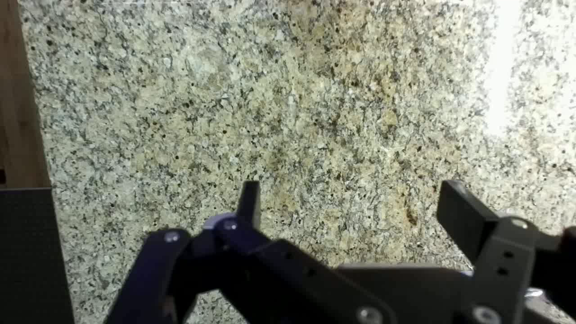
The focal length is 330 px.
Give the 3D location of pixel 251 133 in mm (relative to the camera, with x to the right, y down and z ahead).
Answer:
(-53, -39, 450)

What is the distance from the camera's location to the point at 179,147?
44.8 cm

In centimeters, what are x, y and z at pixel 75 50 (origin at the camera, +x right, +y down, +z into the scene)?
(-26.8, -14.0, 41.3)

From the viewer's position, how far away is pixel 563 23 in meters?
0.439

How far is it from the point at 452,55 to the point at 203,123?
1.137ft

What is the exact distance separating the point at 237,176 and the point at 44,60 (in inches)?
11.03

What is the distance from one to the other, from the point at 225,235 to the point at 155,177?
381 millimetres

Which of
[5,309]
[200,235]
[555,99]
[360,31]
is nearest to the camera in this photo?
[200,235]

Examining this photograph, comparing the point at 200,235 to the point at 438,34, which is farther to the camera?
the point at 438,34

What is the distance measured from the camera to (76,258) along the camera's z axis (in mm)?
474

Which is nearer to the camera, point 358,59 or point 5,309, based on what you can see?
point 358,59

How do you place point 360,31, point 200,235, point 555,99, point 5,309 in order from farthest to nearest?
point 5,309 > point 555,99 > point 360,31 > point 200,235

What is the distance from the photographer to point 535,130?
0.472m

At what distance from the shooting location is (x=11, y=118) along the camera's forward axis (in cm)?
123.9

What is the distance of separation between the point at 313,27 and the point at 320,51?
0.031 m

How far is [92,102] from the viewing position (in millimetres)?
428

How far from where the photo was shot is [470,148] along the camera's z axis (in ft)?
1.551

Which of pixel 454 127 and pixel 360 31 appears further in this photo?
pixel 454 127

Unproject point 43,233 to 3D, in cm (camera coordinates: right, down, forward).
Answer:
(-97.4, 28.1, 130.6)

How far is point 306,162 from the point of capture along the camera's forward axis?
463 millimetres

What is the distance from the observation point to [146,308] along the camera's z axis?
80 millimetres

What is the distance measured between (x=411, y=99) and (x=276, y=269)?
0.419 meters

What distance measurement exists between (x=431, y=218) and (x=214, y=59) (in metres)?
0.383
